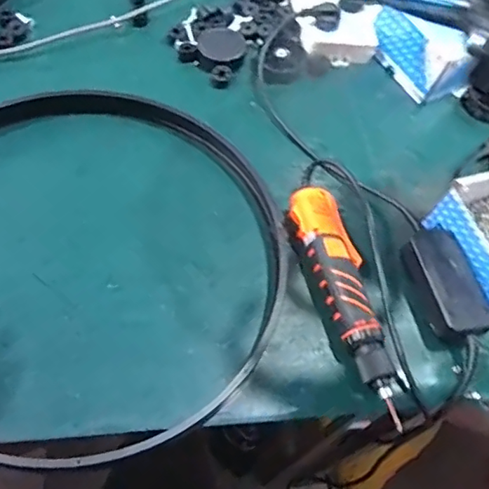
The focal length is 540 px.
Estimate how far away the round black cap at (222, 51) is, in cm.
75.0
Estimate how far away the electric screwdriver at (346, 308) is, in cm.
57.1
